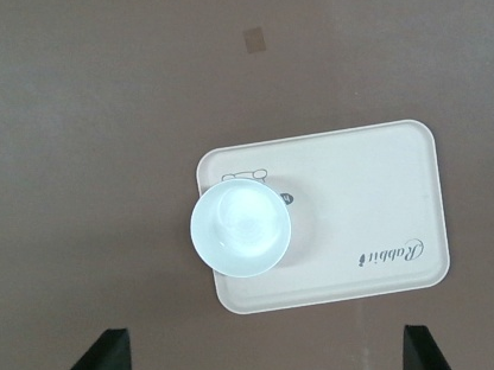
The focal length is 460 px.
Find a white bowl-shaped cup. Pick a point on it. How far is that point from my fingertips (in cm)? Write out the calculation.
Where the fingertips would meet: pixel (269, 335), depth ≈ 16.4 cm
White bowl-shaped cup: pixel (241, 229), depth ≈ 58.5 cm
Forward = object depth − fingertip depth = 58.5 − 16.4 = 42.1 cm
Right of the fingertips ≈ -6.1 cm
Down from the fingertips ≈ 2.4 cm
Total distance = √(forward² + right² + down²) = √(42.1² + (-6.1)² + 2.4²) = 42.6 cm
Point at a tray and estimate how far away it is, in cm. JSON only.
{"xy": [378, 193], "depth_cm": 59.5}
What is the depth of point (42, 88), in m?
0.589
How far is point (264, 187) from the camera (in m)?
0.553
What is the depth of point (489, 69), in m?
0.582
